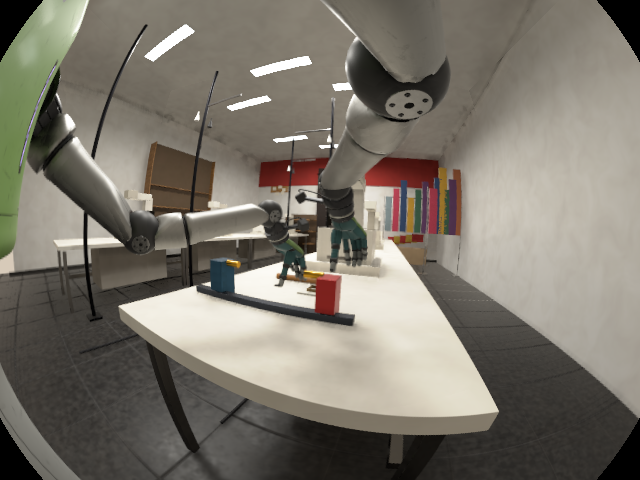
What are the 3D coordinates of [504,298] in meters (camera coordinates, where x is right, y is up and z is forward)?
(3.004, -0.953, 2.621)

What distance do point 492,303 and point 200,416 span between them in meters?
4.09

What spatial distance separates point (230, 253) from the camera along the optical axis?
4.75 m

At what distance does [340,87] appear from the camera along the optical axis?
154.24 inches

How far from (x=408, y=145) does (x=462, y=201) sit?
292.5 cm

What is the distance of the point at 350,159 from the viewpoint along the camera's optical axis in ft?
0.97

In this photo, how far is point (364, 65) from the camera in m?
0.13

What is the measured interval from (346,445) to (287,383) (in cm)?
91.1

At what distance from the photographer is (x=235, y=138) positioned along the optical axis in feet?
22.71

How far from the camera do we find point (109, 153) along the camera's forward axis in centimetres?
328.1

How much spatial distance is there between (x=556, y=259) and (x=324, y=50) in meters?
4.55

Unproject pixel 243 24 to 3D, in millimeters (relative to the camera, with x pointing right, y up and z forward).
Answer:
(-1159, 3266, 2052)

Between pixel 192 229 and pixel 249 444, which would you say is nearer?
pixel 192 229

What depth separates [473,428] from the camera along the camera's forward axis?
0.679 feet

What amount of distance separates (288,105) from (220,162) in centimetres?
395.9

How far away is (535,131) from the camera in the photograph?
1.67 m

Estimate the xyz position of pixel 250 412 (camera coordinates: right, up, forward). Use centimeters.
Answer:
(-40.1, -99.6, 95.7)

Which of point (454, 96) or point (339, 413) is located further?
point (454, 96)

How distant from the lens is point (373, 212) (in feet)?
12.03

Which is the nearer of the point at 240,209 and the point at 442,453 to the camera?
the point at 240,209

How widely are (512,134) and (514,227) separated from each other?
4.962 ft

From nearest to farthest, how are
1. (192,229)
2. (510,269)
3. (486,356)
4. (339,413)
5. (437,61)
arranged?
(437,61) < (339,413) < (192,229) < (486,356) < (510,269)

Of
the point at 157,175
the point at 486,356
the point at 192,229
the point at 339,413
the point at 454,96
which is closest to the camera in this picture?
the point at 339,413
